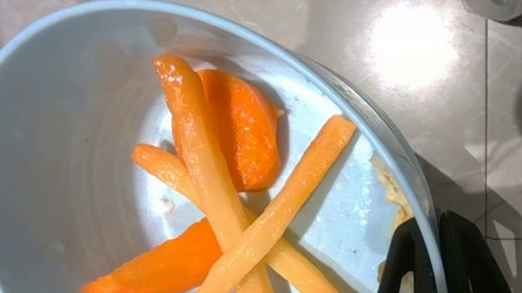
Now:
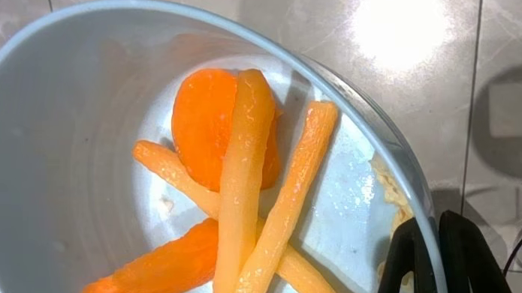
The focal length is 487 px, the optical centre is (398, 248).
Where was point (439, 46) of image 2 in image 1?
[457, 69]
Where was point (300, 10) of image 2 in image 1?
[350, 53]
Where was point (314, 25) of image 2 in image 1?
[361, 64]
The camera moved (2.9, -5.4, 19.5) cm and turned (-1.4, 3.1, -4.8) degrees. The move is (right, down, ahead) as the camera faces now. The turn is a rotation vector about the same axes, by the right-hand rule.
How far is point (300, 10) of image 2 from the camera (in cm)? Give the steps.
In image 1: (350, 53)
Lens distortion: small
Corrected for the turn = (350, 53) rotated by (1.4, -3.1, 4.8) degrees = (340, 33)
Parallax in x = 340 - 300 = 40 px
Pixels from centre = 340 - 398 = -58 px
Depth = (focal length * move right - pixels from centre * move ahead) / parallax = (487 * 2.9 - (-58) * 19.5) / 40 = (1412.3 - (-1131)) / 40 = 2543.3 / 40 = 63.6 cm
